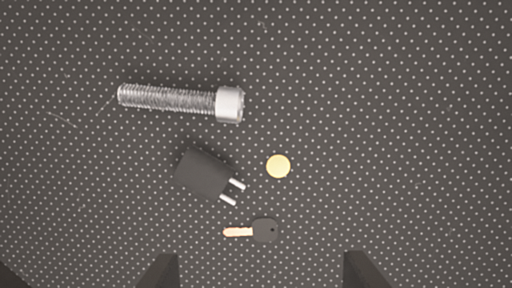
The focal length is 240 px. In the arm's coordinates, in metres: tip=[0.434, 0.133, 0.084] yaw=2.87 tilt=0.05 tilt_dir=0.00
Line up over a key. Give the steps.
Key: at (257, 230)
Where the gripper would land: (264, 184)
Error right in the image ≈ -0.009 m
Error up in the image ≈ -0.049 m
Image right, in the arm's axes = (cos(yaw), sin(yaw)) = (cos(2.87), sin(2.87)) = (-0.963, 0.268)
Image up, in the arm's axes = (-sin(yaw), cos(yaw)) = (-0.268, -0.963)
Move = error right × image right + error up × image up = -0.009 × (-0.963, 0.268) + (-0.049) × (-0.268, -0.963) = (0.022, 0.045) m
Goal = tip + move = (0.434, 0.133) + (0.022, 0.045) = (0.456, 0.178) m
Distance to move = √(0.022² + 0.045²) = 0.050 m
Lined up before the move (within 0.02 m)? 0.050 ≥ 0.02, so no
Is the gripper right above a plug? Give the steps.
Plug: at (204, 175)
Where the gripper would land: (264, 184)
Error right in the image ≈ -0.055 m
Error up in the image ≈ 0.017 m
Image right, in the arm's axes = (cos(yaw), sin(yaw)) = (cos(2.87), sin(2.87)) = (-0.963, 0.268)
Image up, in the arm's axes = (-sin(yaw), cos(yaw)) = (-0.268, -0.963)
Move = error right × image right + error up × image up = -0.055 × (-0.963, 0.268) + 0.017 × (-0.268, -0.963) = (0.048, -0.031) m
Goal = tip + move = (0.434, 0.133) + (0.048, -0.031) = (0.482, 0.102) m
Distance to move = √(0.048² + (-0.031)²) = 0.057 m
Lined up (within 0.02 m)? 0.057 ≥ 0.02, so no
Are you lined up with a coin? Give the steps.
Coin: at (278, 166)
Where the gripper would land: (264, 184)
Error right in the image ≈ 0.013 m
Error up in the image ≈ 0.019 m
Image right, in the arm's axes = (cos(yaw), sin(yaw)) = (cos(2.87), sin(2.87)) = (-0.963, 0.268)
Image up, in the arm's axes = (-sin(yaw), cos(yaw)) = (-0.268, -0.963)
Move = error right × image right + error up × image up = 0.013 × (-0.963, 0.268) + 0.019 × (-0.268, -0.963) = (-0.018, -0.015) m
Goal = tip + move = (0.434, 0.133) + (-0.018, -0.015) = (0.416, 0.118) m
Distance to move = √((-0.018)² + (-0.015)²) = 0.023 m
Lined up (within 0.02 m)? 0.023 ≥ 0.02, so no
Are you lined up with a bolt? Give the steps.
Bolt: at (186, 100)
Where the gripper would land: (264, 184)
Error right in the image ≈ -0.065 m
Error up in the image ≈ 0.085 m
Image right, in the arm's axes = (cos(yaw), sin(yaw)) = (cos(2.87), sin(2.87)) = (-0.963, 0.268)
Image up, in the arm's axes = (-sin(yaw), cos(yaw)) = (-0.268, -0.963)
Move = error right × image right + error up × image up = -0.065 × (-0.963, 0.268) + 0.085 × (-0.268, -0.963) = (0.040, -0.099) m
Goal = tip + move = (0.434, 0.133) + (0.040, -0.099) = (0.474, 0.034) m
Distance to move = √(0.040² + (-0.099)²) = 0.107 m
Lined up (within 0.02 m)? 0.107 ≥ 0.02, so no
